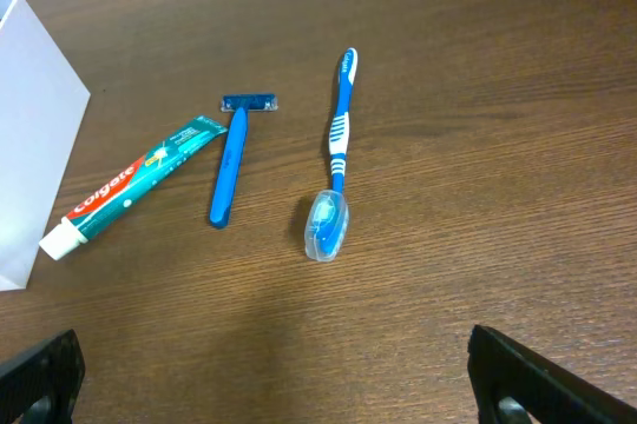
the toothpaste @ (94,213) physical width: 2 centimetres
